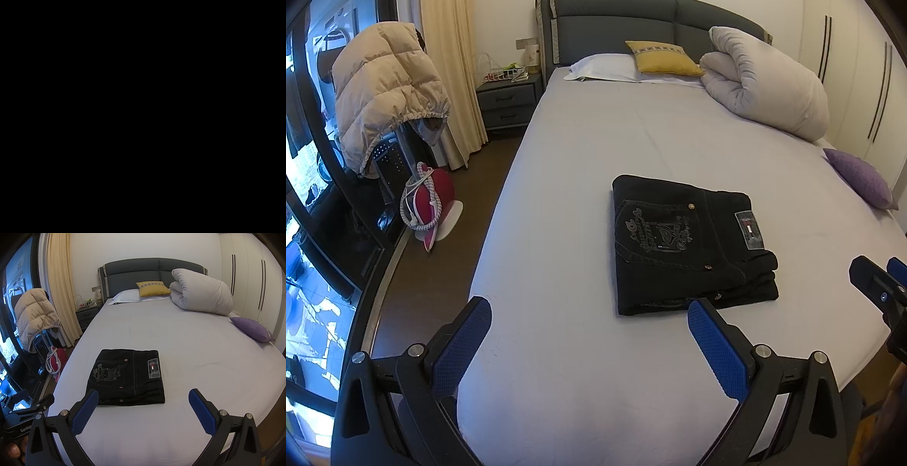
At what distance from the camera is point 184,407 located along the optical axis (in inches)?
11.60

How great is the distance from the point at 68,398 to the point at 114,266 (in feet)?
6.277

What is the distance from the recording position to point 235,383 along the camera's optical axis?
330 millimetres

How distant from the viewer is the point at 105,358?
38.9cm

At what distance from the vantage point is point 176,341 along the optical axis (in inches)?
21.69

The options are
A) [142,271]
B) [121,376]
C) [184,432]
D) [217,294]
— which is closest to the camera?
[184,432]

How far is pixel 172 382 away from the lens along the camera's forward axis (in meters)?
0.368

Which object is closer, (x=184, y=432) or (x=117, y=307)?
(x=184, y=432)

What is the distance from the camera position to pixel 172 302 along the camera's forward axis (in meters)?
1.170

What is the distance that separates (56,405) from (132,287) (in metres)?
1.794

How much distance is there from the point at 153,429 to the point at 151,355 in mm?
258

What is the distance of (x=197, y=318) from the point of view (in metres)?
0.801

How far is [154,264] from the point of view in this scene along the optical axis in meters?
1.338

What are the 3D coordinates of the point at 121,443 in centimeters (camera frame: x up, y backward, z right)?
(-23.0, -22.1, -6.1)

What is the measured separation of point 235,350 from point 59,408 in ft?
2.967

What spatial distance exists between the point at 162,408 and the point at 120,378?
16.1 centimetres

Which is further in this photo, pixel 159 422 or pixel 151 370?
pixel 151 370

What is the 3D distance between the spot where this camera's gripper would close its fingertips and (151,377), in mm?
217

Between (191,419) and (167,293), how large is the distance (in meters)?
1.463

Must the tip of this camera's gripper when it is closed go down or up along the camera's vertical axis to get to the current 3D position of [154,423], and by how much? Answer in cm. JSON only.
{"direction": "down", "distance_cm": 14.6}

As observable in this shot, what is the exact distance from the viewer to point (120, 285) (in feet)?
4.830

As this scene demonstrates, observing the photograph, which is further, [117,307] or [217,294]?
[117,307]

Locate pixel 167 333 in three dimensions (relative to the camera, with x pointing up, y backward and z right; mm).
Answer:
(138, -616, 134)

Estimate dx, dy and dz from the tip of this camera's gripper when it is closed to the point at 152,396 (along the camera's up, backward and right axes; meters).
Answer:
(-0.080, -0.186, 0.023)

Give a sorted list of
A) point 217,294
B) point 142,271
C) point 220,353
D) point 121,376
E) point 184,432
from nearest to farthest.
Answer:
point 184,432 → point 121,376 → point 220,353 → point 217,294 → point 142,271

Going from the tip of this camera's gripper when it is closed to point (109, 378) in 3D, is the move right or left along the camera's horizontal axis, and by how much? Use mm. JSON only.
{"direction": "left", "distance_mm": 114}

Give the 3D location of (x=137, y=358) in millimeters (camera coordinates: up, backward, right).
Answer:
(-5, -403, -26)
